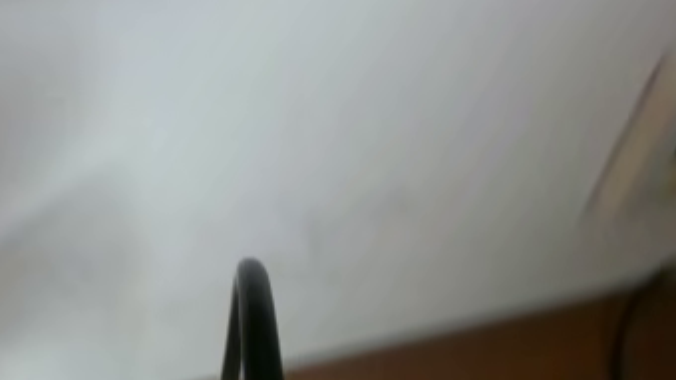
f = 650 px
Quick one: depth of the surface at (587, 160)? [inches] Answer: Approximately 16.0 inches
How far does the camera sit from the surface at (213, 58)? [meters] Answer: Approximately 0.268 meters
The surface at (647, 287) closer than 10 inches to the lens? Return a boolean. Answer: False
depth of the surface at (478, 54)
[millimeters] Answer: Approximately 312 millimeters
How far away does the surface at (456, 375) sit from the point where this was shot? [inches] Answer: Approximately 20.2 inches
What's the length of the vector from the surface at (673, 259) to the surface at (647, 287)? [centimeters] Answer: Approximately 3.1 centimeters
